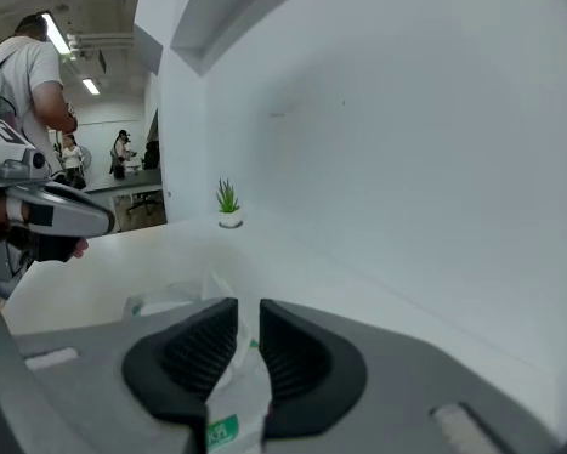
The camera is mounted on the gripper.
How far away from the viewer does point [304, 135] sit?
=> 351 mm
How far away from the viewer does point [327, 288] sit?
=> 299 mm
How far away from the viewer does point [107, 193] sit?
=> 931 mm
